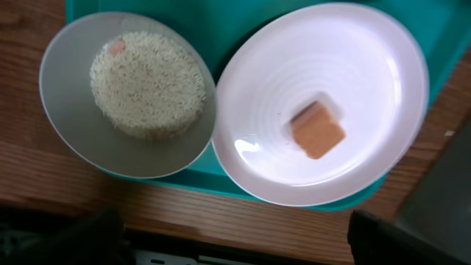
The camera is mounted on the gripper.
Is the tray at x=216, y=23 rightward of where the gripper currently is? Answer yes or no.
No
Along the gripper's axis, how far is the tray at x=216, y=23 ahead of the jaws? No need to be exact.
13 centimetres
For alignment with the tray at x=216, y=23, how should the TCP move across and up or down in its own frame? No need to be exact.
1 centimetre left, 7 centimetres up
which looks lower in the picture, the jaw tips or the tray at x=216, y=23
The jaw tips
